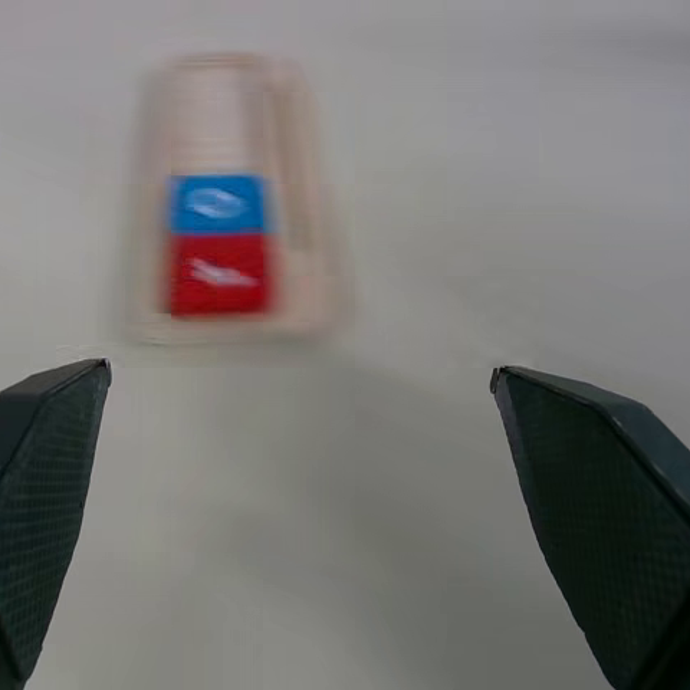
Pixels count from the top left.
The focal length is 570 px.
The breadth of the red block is about 0.03 meters.
The image puts the red block at a depth of 0.19 meters.
